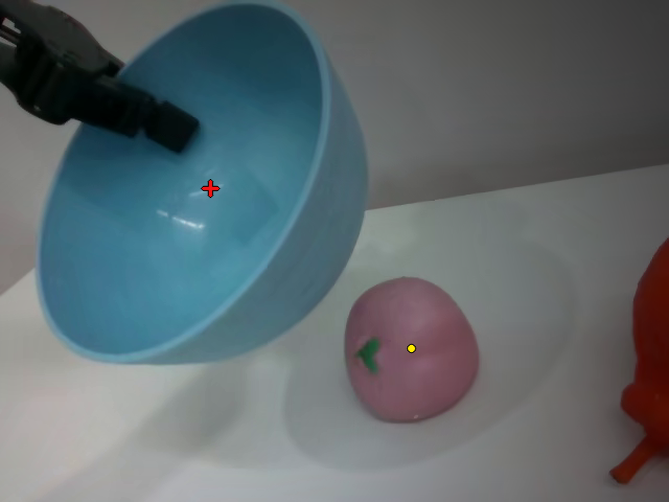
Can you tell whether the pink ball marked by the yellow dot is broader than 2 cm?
yes
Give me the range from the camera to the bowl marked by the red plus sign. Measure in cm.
33.2 cm
